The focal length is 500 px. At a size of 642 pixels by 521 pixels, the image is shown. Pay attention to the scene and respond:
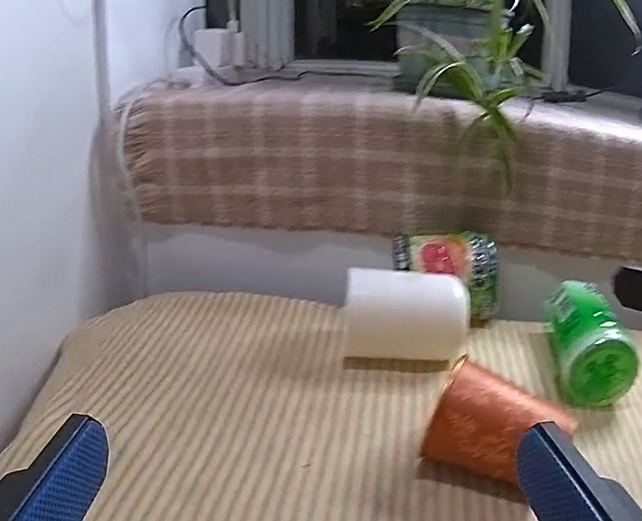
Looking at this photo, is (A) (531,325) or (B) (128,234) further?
(B) (128,234)

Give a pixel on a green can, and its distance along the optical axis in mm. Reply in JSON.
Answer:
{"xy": [589, 342], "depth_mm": 331}

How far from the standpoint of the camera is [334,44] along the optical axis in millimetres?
1166

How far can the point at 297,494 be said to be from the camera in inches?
10.76

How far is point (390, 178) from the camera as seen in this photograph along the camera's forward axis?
473mm

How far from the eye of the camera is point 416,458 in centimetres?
30.4

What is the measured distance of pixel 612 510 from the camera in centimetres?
6.9

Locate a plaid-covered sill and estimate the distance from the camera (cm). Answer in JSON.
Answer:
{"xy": [468, 165], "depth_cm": 45.6}

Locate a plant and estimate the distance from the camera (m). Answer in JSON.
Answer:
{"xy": [468, 13], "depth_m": 0.502}

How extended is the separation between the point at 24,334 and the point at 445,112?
438mm

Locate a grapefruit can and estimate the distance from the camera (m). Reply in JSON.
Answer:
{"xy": [449, 260], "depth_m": 0.435}

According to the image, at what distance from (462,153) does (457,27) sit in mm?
177

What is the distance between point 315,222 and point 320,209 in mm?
15

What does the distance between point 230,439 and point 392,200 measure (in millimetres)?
277

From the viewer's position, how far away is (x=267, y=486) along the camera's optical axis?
0.911 feet

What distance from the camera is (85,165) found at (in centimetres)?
47.0

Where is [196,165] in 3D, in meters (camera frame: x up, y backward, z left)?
(0.098, -0.491, 0.127)

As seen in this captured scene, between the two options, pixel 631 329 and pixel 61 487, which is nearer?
pixel 61 487

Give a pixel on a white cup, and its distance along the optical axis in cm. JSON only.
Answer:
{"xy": [406, 315], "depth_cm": 37.5}

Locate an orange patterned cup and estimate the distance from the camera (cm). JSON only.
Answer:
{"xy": [484, 429], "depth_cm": 26.2}

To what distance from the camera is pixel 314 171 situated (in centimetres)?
47.8

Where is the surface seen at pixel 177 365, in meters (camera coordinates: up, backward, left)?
(-0.084, -0.385, 0.116)

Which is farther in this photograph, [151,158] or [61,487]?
[151,158]
